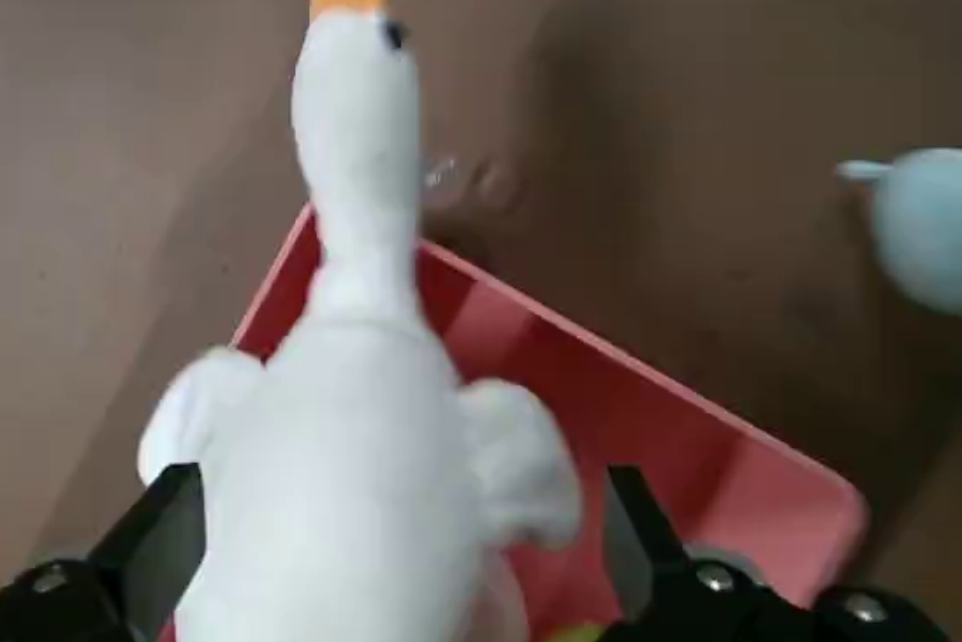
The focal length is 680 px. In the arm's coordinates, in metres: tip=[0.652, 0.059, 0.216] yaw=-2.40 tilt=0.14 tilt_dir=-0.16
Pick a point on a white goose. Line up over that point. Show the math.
White goose: at (347, 424)
Spot straight below the gripper: (432, 412)
Gap right in the image ≈ -0.024 m
Gap up in the image ≈ -0.001 m
Image right, in the arm's axes = (cos(yaw), sin(yaw)) = (cos(-2.40), sin(-2.40)) = (-0.737, -0.675)
Image up, in the arm's axes = (-sin(yaw), cos(yaw)) = (0.675, -0.737)
Move = gap right × image right + gap up × image up = -0.024 × (-0.737, -0.675) + (-0.001) × (0.675, -0.737) = (0.017, 0.017) m
Target = tip + move = (0.652, 0.059) + (0.017, 0.017) = (0.669, 0.076) m
Length of the move = √(0.017² + 0.017²) = 0.024 m
Lined up already (within 0.02 m)? 0.024 ≥ 0.02, so no
